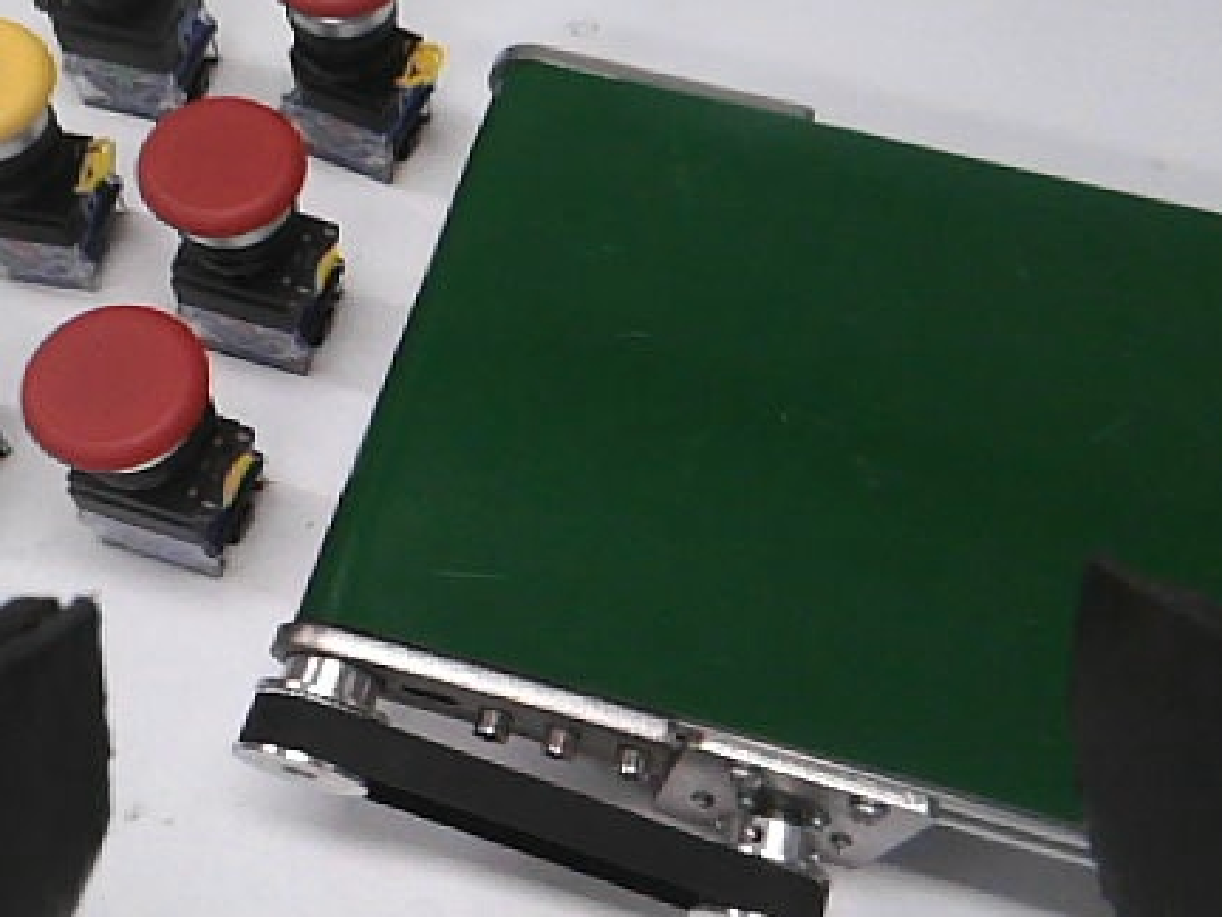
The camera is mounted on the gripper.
Prompt: To be horizontally centred in the wrist-camera photo, does the red button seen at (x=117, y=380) need to move right or left?
Response: Right.

Prompt: Estimate the width of the red button: is it below 80 millimetres? Return a boolean.
Response: True

